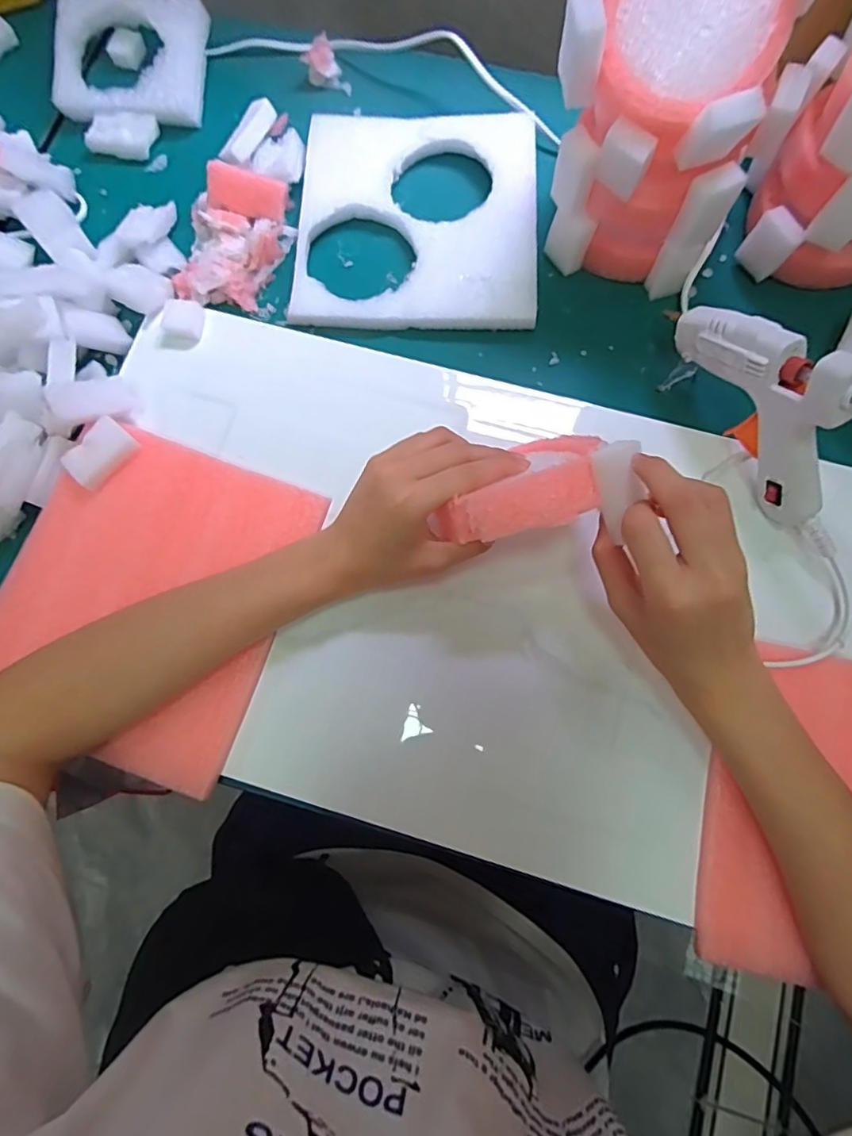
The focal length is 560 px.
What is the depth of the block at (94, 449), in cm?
36.3
